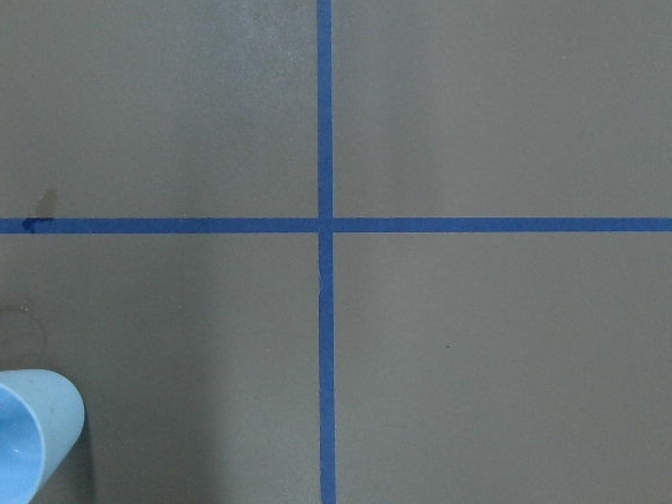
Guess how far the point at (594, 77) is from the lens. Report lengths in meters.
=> Approx. 0.381 metres.
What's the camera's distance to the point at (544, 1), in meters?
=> Approx. 0.380 metres.
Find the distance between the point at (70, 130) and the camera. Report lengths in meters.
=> Approx. 0.342 metres.
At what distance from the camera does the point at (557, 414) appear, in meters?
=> Approx. 0.367 metres.
